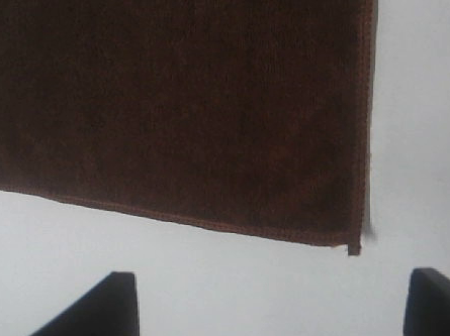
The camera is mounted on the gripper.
Q: lateral offset of the towel located at (159, 73) from the end effector's fingertips. Measure in inches. Spell it out.
Two inches to the left

How far ahead of the fingertips, in the direction they point, is the towel located at (159, 73)? Measure in inches. Spell it out.
Six inches

